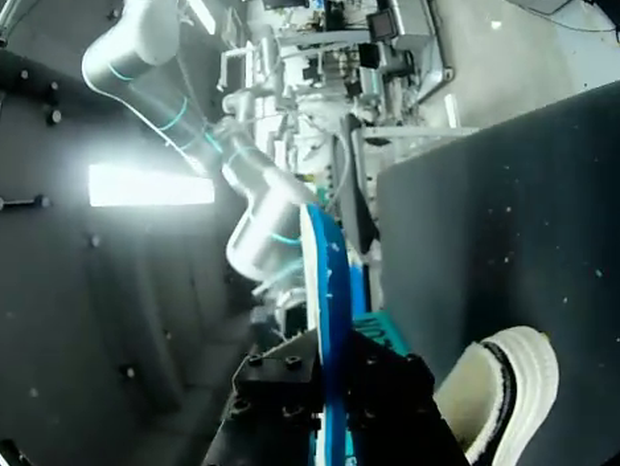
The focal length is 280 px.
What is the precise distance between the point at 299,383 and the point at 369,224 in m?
1.312

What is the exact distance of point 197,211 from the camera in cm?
422.0

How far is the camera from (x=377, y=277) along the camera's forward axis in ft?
4.826

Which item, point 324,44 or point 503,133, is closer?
point 503,133

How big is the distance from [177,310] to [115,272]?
4.158 ft

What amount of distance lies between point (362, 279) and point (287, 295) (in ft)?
3.815

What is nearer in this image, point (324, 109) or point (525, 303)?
point (525, 303)

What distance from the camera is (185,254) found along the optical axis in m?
3.871

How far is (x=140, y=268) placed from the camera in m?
2.912

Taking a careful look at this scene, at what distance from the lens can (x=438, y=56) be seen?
1.369 metres

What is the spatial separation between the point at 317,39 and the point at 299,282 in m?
1.981

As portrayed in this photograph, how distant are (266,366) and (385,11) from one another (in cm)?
204.3

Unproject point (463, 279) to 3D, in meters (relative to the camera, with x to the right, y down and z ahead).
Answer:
(0.166, 0.052, 0.269)

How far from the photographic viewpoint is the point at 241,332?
190.36 inches

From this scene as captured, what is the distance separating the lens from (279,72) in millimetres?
1674

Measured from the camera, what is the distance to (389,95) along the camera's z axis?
277.5cm

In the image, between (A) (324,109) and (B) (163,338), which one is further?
(A) (324,109)

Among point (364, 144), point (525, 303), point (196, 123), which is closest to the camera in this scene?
point (525, 303)

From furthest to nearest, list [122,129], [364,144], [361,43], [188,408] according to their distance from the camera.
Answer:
[188,408], [122,129], [361,43], [364,144]

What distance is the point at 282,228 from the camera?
0.419m

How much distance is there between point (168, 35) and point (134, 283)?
316.4cm

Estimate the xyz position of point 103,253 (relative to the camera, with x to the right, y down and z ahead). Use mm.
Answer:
(-2169, 212, 2337)

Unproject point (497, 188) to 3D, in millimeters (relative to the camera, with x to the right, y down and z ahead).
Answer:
(153, -37, 190)
